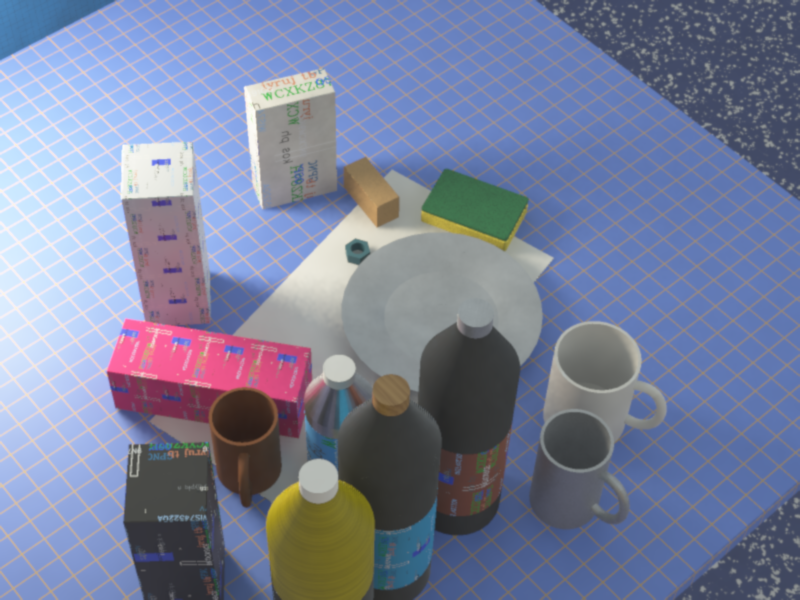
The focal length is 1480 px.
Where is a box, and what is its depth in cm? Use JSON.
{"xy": [174, 521], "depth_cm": 123.9}
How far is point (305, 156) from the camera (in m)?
1.655
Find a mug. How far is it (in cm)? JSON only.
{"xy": [243, 425], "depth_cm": 149.0}
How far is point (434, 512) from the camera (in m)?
1.322
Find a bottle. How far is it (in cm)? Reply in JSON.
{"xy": [394, 482], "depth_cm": 122.2}
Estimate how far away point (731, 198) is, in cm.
172.8
